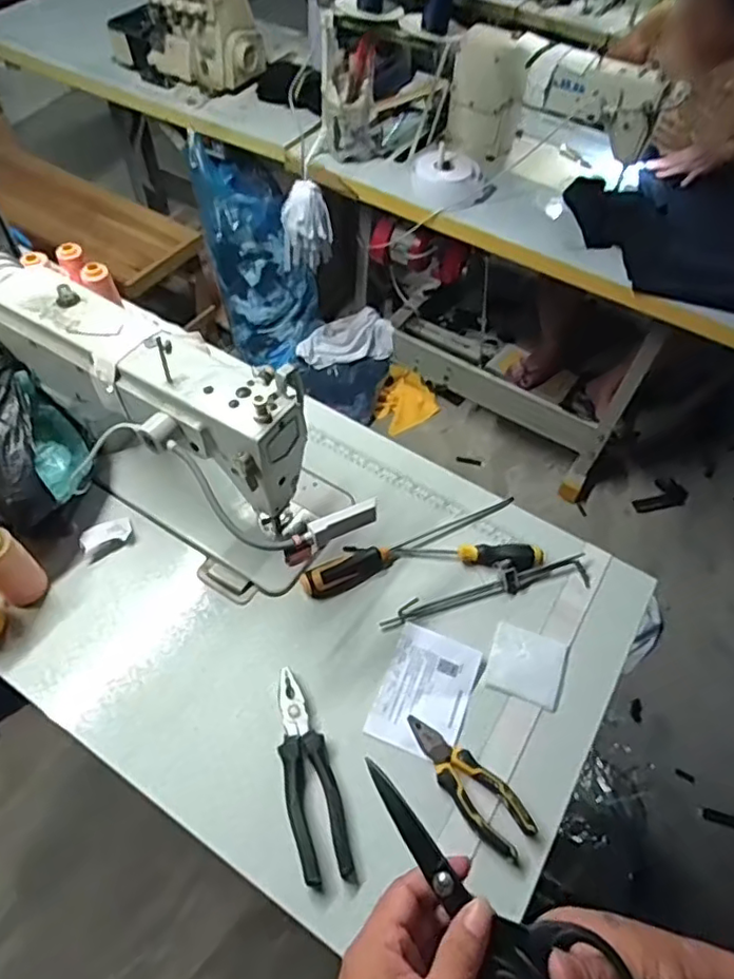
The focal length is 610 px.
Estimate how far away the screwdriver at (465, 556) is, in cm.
76.7
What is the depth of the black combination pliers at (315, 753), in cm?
62.5
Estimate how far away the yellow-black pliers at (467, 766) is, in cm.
62.7
